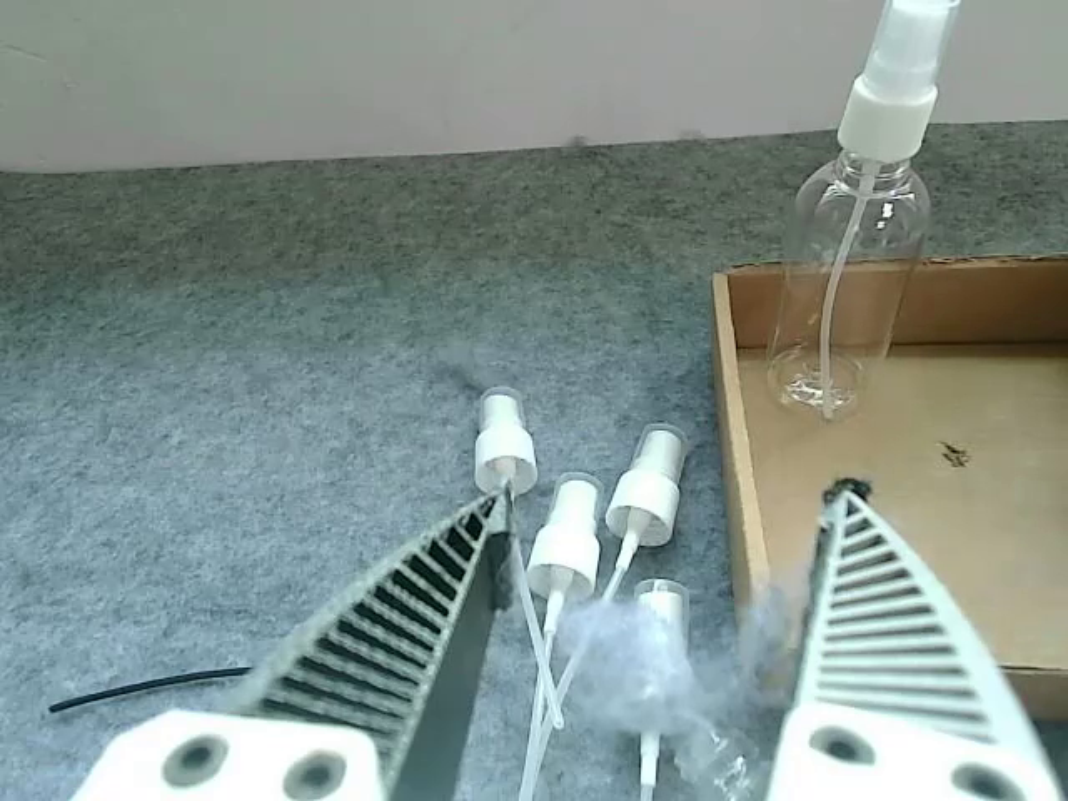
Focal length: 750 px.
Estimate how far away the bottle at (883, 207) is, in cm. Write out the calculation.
Real size ≈ 3.9 cm
Edge pixels: (802, 185), (928, 220)
Size in the image = √((928 − 802)² + (220 − 185)²) = 131 px
Depth = focal length × real size / size in the image = 750 × 3.9 / 131 = 22.3 cm
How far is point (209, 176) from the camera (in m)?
0.45
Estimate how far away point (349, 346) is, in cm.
34.3
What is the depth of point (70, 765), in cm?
23.2
